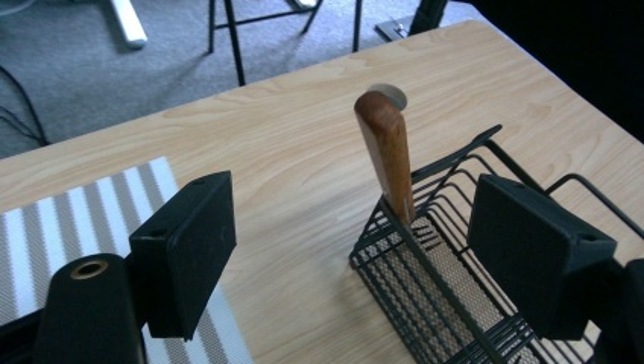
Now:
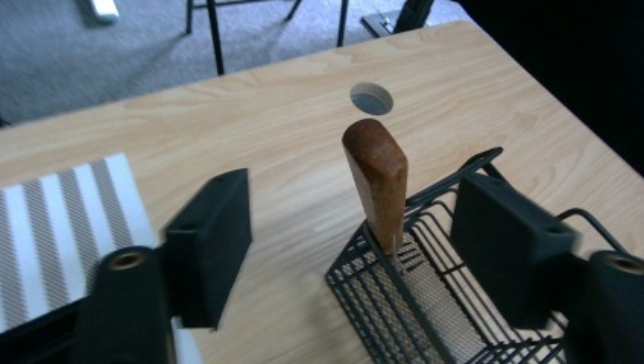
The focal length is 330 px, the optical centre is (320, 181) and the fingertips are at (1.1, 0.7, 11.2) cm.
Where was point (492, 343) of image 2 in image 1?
[510, 315]
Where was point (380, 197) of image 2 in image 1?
[386, 152]
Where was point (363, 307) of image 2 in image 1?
[389, 286]
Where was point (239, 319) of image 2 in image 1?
[272, 298]
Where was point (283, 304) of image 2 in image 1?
[312, 285]
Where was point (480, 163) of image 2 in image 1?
[485, 138]
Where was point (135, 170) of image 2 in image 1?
[175, 171]
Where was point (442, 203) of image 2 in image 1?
[456, 186]
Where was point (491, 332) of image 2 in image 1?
[509, 307]
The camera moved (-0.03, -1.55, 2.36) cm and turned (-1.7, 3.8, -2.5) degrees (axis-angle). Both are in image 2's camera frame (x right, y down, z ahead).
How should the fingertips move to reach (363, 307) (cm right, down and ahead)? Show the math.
Same point in image 1: (389, 286)
Lens distortion: small
Without the rotation = (389, 286) rotated by (1.7, -3.8, 2.5) degrees = (362, 277)
Parallax in y = 277 − 307 = -30 px
Pixels from centre = 277 − 181 = 96 px
Depth = (focal length × move down − pixels from centre × move ahead) / parallax = (330 × (-1.55) − 96 × 2.36) / (-30) = (-511.5 − 226.56) / (-30) = -738.06 / (-30) = 24.6 cm
Right of the camera = (x − centre x) × depth / focal length = (363 − 320) × 24.6 / 330 = 3.2 cm
Down from the camera = (y − centre y) × depth / focal length = (307 − 181) × 24.6 / 330 = 9.4 cm
From the fingertips = (right, down, depth) − fingertips = (3.2, 9.4, 24.6) − (1.1, 0.7, 11.2) = (2.1, 8.7, 13.4) cm
Between the fingers? no
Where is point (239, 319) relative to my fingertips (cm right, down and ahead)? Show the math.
Same point in image 1: (272, 298)
Lens distortion: small
Without the rotation = (272, 298) rotated by (1.7, -3.8, 2.5) degrees = (245, 286)
Parallax in y = 286 − 319 = -33 px
Pixels from centre = 286 − 181 = 105 px
Depth = (focal length × move down − pixels from centre × move ahead) / parallax = (330 × (-1.55) − 105 × 2.36) / (-33) = (-511.5 − 247.8) / (-33) = -759.3 / (-33) = 23.0 cm
Right of the camera = (x − centre x) × depth / focal length = (239 − 320) × 23.0 / 330 = -5.6 cm
Down from the camera = (y − centre y) × depth / focal length = (319 − 181) × 23.0 / 330 = 9.6 cm
From the fingertips = (right, down, depth) − fingertips = (-5.6, 9.6, 23.0) − (1.1, 0.7, 11.2) = (-6.7, 8.9, 11.8) cm
Between the fingers? no
